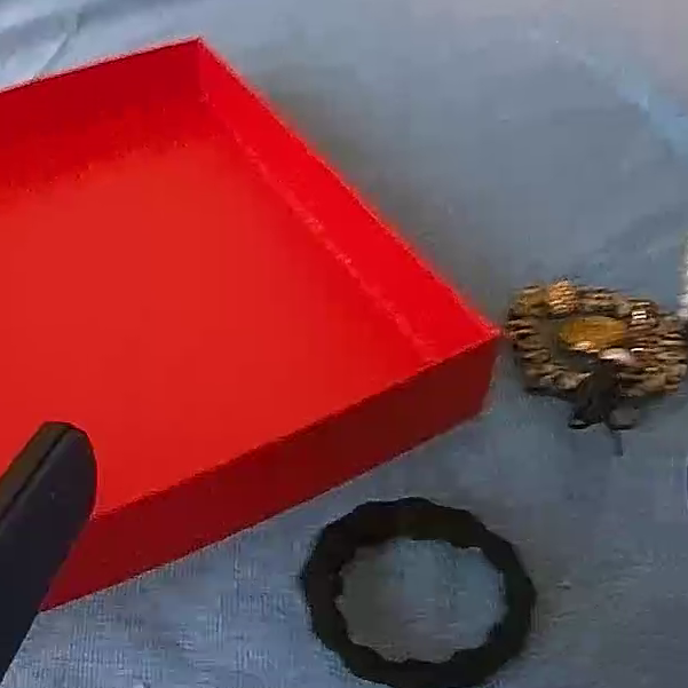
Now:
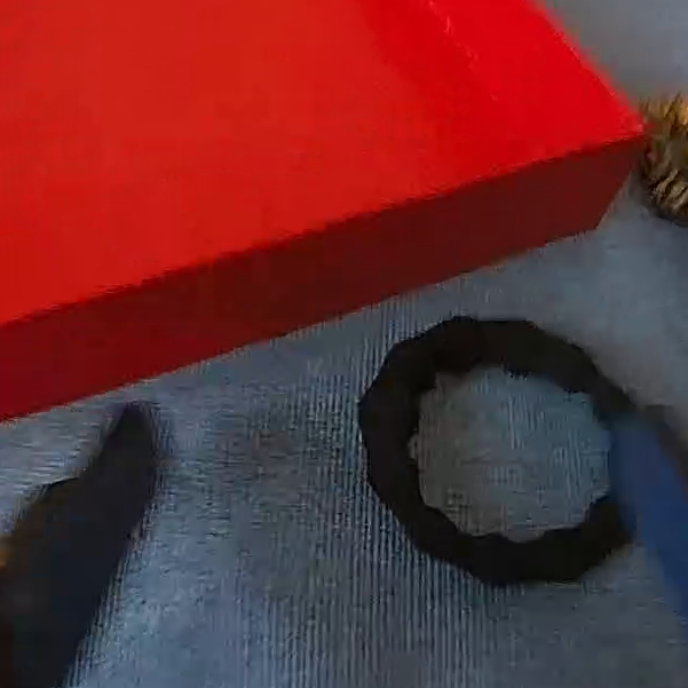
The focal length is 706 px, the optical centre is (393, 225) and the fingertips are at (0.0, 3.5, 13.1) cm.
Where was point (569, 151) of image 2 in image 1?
[446, 358]
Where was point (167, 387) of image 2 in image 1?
[150, 579]
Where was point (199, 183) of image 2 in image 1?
[158, 419]
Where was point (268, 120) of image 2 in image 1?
[205, 359]
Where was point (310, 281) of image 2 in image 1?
[255, 489]
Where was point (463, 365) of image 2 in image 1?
[377, 539]
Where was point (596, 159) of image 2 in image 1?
[472, 359]
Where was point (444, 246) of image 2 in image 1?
[345, 450]
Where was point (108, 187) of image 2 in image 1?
[86, 427]
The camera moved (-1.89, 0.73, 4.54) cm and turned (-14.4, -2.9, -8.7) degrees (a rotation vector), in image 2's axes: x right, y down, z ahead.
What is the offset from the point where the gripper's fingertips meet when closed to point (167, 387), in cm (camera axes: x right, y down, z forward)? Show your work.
Match in image 1: (150, 579)
Lens distortion: too large to triangulate
Depth: about 13.7 cm
Right of the camera: about -4.6 cm
Down from the camera: about 3.3 cm
Offset = (right, down, depth) - fingertips = (-4.6, 3.3, 13.7) - (0.0, 3.5, 13.1) = (-4.6, -0.2, 0.6) cm
Would the fingertips close on that exact spot? maybe
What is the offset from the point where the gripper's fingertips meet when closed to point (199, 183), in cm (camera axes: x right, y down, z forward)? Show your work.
Match in image 1: (158, 419)
Lens distortion: too large to triangulate
Depth: about 16.9 cm
Right of the camera: about -4.8 cm
Down from the camera: about -1.0 cm
Offset = (right, down, depth) - fingertips = (-4.8, -1.0, 16.9) - (0.0, 3.5, 13.1) = (-4.8, -4.5, 3.8) cm
Would the fingertips close on that exact spot? no
